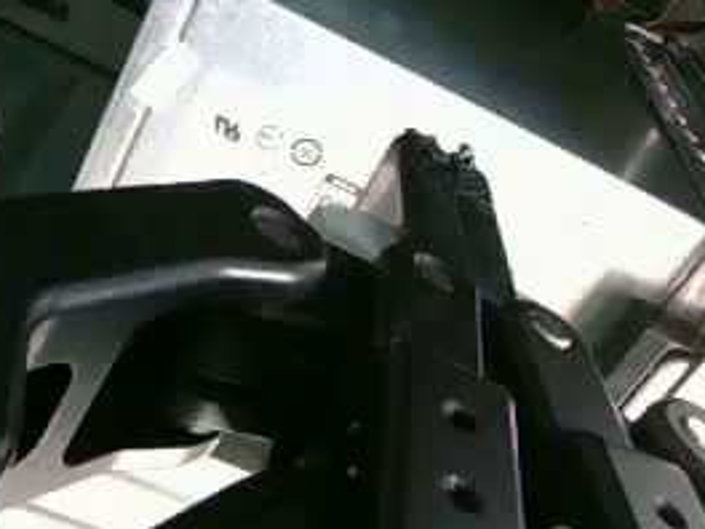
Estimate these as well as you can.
The photo places point x=201, y=76 at a depth of 21.4 centimetres.
The photo places point x=399, y=110 at a depth of 21.7 centimetres.
The photo places point x=663, y=506 at a depth of 9.5 centimetres.
The photo places point x=343, y=94 at a depth of 21.5 centimetres.
